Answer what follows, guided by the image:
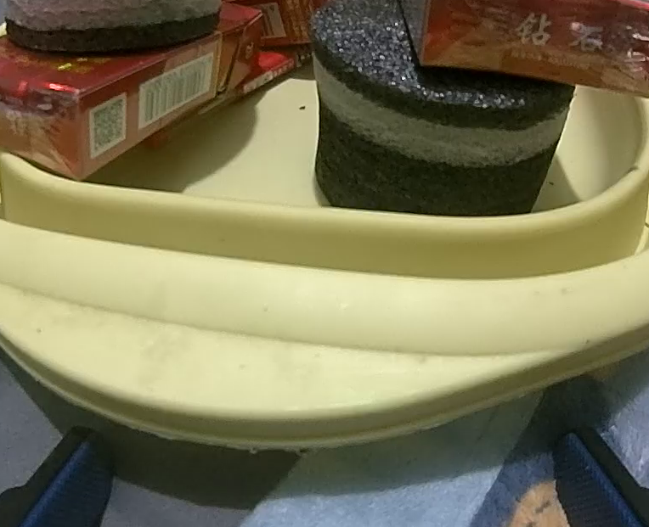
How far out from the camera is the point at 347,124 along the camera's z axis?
4.53 inches

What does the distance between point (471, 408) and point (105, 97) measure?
0.326ft

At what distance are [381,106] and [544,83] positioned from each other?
0.036m

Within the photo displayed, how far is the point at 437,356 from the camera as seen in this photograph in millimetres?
76

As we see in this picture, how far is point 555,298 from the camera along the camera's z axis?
0.076 m

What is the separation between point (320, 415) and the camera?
0.236 feet

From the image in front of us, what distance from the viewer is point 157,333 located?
78mm

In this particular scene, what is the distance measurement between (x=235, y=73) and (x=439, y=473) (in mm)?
134

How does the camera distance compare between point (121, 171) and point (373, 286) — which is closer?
point (373, 286)

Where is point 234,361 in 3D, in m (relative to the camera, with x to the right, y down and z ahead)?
(-0.013, 0.014, 0.076)

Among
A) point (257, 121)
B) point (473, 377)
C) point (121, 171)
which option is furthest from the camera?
point (257, 121)

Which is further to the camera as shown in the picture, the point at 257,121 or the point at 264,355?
the point at 257,121

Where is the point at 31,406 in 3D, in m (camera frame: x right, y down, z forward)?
(-0.073, 0.035, 0.112)

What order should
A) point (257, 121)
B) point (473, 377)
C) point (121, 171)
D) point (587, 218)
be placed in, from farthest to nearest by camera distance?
1. point (257, 121)
2. point (121, 171)
3. point (587, 218)
4. point (473, 377)

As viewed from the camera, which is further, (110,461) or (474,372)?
(110,461)

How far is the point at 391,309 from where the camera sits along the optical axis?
78 millimetres

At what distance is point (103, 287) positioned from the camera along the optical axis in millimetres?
82

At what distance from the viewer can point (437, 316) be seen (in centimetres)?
7.7

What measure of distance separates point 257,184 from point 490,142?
71mm

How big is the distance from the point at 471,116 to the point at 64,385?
0.090 m

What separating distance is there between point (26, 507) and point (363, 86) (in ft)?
0.338

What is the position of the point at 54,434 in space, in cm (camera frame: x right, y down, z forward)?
(-6.4, 4.0, 10.8)

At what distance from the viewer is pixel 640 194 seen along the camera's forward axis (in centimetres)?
11.2
